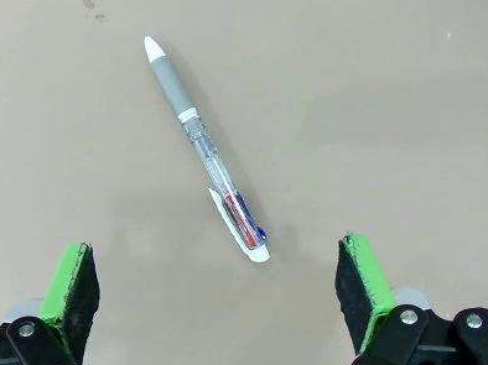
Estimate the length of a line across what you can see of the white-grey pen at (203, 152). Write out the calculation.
Physical span: about 13.9 cm
Edges: (143, 42), (263, 261)
Apparent span = sqrt((263 - 143)^2 + (261 - 42)^2) = 250 px
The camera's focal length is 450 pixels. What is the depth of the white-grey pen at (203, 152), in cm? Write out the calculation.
Distance = focal length * physical span / apparent span = 450 * 13.9 / 250 = 25.0 cm
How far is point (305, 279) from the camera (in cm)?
23.3
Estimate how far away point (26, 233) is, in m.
0.26
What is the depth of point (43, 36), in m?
0.27
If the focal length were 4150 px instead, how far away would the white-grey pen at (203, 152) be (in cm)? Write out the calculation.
Distance = focal length * physical span / apparent span = 4150 * 13.9 / 250 = 230.7 cm
